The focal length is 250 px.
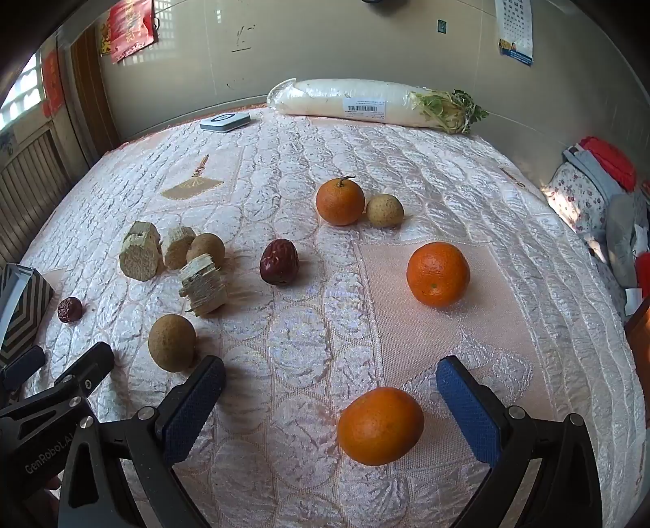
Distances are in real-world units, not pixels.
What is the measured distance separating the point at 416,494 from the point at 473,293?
0.116m

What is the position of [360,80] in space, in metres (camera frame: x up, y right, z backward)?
(0.307, 0.050, -0.272)

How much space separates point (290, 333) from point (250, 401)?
39mm

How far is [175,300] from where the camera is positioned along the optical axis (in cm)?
13.4

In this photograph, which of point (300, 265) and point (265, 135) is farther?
point (265, 135)

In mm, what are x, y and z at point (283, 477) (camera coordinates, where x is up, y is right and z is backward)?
(-79, -18, -82)

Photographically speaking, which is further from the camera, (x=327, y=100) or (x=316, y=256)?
(x=327, y=100)

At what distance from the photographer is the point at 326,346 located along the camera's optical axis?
0.118 meters

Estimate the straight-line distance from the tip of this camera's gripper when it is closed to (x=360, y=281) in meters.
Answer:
0.045

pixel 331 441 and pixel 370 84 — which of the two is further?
pixel 370 84

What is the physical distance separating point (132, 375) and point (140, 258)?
0.076m

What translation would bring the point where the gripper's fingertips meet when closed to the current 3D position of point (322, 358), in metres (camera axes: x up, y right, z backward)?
(0.004, -0.003, 0.015)

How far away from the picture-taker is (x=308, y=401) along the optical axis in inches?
4.03

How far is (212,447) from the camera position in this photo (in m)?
0.087

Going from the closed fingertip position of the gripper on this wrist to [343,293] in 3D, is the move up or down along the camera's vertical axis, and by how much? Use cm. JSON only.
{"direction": "up", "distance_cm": 3.4}

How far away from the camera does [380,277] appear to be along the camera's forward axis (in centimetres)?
14.2

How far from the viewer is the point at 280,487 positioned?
79 millimetres

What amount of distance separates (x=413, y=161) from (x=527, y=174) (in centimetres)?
104.6

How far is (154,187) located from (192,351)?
0.764ft

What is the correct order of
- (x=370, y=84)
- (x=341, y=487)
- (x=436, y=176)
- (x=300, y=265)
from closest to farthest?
(x=341, y=487)
(x=300, y=265)
(x=436, y=176)
(x=370, y=84)

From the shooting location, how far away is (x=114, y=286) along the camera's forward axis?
0.140 m

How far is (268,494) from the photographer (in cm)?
7.7

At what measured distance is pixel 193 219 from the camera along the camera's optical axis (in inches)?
7.11

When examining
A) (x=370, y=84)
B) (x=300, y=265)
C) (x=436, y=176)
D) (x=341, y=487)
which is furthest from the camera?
(x=370, y=84)

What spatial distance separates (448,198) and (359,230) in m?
0.097

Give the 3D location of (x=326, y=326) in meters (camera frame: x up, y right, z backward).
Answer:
(-0.019, 0.000, -0.124)

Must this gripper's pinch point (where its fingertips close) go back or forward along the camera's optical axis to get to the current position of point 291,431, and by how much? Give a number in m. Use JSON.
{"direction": "back", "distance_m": 0.035}
